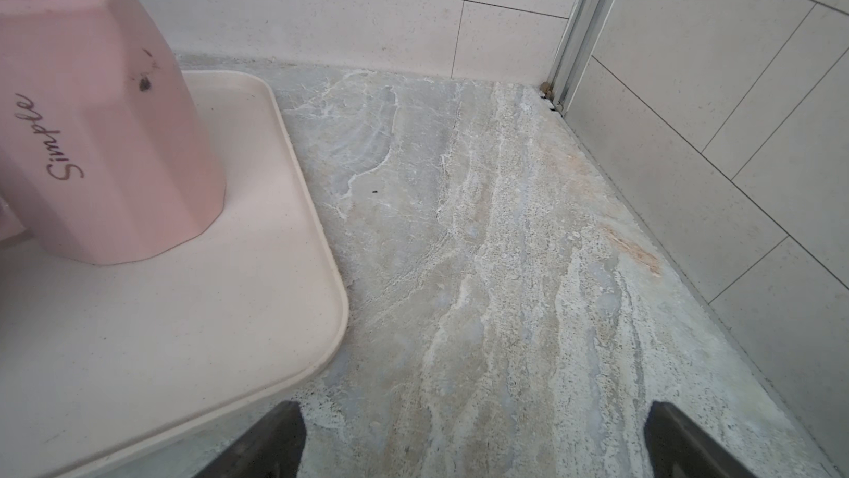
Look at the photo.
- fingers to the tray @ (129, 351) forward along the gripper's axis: 5.3 centimeters
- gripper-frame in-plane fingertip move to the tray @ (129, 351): left: 15.8 centimeters, down: 3.4 centimeters
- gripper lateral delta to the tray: left: 15.8 centimeters
